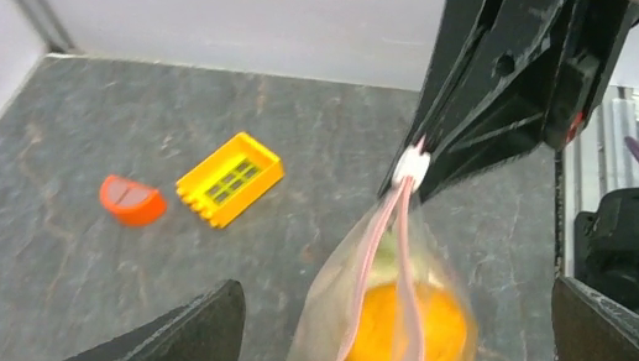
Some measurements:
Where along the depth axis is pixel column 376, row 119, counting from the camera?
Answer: 68.5 cm
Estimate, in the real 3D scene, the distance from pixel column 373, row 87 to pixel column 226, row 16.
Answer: 21.4 cm
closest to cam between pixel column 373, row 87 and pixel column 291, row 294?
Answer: pixel column 291, row 294
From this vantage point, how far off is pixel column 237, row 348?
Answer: 14.5 cm
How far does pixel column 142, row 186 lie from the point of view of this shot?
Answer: 62.3 cm
